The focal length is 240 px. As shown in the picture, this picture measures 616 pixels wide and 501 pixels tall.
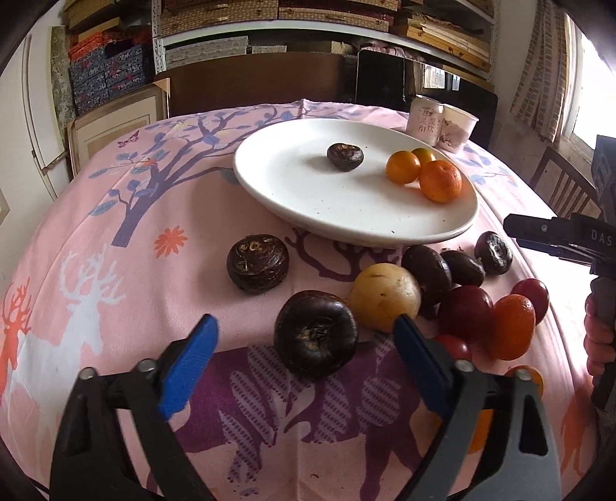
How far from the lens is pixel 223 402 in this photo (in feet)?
0.34

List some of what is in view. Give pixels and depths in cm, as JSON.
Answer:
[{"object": "dark round fruit", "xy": [316, 333], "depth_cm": 10.6}, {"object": "bench", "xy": [127, 270], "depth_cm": 15.3}, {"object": "white plate", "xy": [308, 193], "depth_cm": 21.5}, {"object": "yellow fruit", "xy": [385, 303], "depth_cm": 11.8}, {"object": "small dark fruit", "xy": [345, 156], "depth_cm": 23.7}]

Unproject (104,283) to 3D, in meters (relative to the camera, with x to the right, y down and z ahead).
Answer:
(-0.165, 0.024, 0.142)

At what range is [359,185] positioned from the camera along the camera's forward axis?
230 mm

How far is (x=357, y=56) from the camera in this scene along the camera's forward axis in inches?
32.30

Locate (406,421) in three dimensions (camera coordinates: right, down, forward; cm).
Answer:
(5.5, 9.1, 9.7)

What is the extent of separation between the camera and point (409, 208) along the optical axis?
8.20 inches

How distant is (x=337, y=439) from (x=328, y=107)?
56.0cm

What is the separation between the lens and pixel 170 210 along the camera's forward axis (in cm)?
20.2

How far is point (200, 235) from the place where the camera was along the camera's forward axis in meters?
0.18

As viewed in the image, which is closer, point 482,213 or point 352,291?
point 352,291

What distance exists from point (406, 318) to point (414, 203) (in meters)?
0.15

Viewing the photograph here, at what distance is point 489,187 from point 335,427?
0.38 metres

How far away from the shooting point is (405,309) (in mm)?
118

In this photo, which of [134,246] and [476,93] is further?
[476,93]

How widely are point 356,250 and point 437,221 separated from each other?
90 mm

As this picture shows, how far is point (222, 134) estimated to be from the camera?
34.2cm
